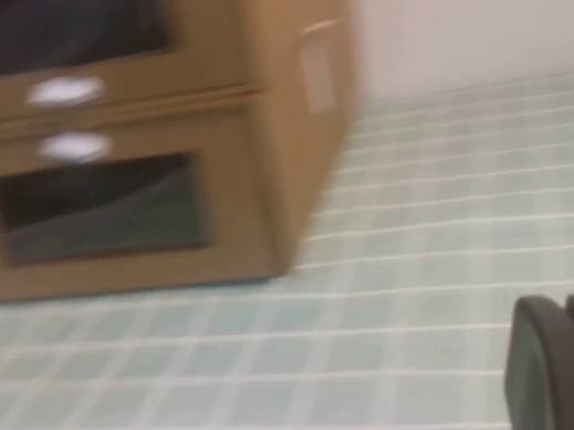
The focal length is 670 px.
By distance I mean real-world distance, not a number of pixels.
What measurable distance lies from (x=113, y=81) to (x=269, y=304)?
0.181 meters

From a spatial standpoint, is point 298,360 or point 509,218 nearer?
point 298,360

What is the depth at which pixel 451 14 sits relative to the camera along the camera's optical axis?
0.716 m

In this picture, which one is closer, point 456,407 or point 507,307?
point 456,407

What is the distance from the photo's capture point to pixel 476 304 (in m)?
0.410

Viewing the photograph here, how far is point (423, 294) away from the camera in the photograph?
431mm

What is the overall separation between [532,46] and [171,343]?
1.662 ft

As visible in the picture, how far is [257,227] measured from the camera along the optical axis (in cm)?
45.8

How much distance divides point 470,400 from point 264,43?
25.2cm

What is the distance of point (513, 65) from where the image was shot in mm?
727

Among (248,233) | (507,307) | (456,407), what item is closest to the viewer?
(456,407)

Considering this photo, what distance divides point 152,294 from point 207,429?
15.8cm

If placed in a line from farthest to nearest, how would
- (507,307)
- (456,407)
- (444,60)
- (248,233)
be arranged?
(444,60) → (248,233) → (507,307) → (456,407)

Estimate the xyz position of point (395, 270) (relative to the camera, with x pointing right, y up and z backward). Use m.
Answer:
(0.075, -0.038, -0.462)

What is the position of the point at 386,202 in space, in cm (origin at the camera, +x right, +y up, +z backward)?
(8.2, 1.0, -54.8)

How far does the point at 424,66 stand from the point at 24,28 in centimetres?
44.6

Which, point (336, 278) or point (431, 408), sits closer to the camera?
point (431, 408)

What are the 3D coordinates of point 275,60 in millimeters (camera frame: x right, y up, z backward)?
(-8, 106, -458)

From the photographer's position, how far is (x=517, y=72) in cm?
73.0

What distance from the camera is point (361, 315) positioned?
1.397 ft

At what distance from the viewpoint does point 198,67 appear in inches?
16.66

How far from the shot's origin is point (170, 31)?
1.371 ft

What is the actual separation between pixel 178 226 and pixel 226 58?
12.5 cm
